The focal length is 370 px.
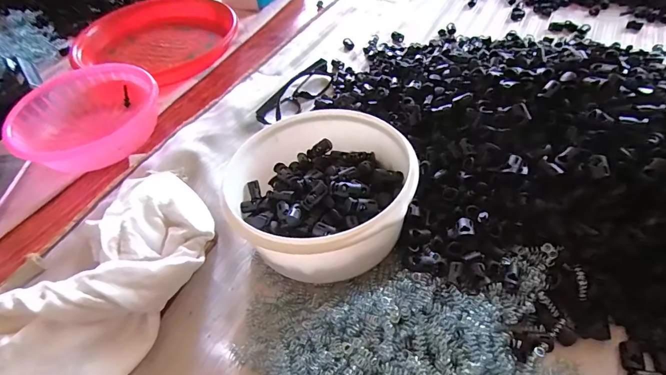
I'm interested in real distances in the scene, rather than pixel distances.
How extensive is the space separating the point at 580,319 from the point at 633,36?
47.4cm

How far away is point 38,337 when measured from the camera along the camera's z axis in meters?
0.272

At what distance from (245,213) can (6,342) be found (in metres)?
0.194

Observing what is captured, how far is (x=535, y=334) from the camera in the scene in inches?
11.23

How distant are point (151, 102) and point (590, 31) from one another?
0.627 m

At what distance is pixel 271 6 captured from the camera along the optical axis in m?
0.696

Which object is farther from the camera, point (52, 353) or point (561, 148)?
point (561, 148)

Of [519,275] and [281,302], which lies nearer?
[519,275]

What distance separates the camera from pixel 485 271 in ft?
0.926

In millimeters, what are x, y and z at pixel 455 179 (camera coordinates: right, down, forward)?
(108, -7, 329)

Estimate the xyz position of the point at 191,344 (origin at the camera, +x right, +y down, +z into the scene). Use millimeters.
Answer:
(-119, 132, 312)

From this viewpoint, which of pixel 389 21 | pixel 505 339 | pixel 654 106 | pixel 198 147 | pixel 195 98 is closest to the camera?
pixel 505 339

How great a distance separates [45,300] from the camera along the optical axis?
0.283 metres

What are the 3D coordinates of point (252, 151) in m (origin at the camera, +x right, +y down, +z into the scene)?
(-0.077, -0.034, 0.353)

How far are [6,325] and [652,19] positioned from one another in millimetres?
853

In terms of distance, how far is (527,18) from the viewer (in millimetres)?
591

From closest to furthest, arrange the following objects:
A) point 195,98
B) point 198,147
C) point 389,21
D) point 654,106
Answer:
point 654,106
point 198,147
point 195,98
point 389,21

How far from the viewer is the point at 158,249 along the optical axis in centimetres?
32.2

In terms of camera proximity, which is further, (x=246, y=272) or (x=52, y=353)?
(x=246, y=272)

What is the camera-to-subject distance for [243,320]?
31.5 centimetres

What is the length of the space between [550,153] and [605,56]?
12.0 centimetres

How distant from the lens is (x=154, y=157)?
17.81 inches

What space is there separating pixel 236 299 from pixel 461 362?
19.0 cm
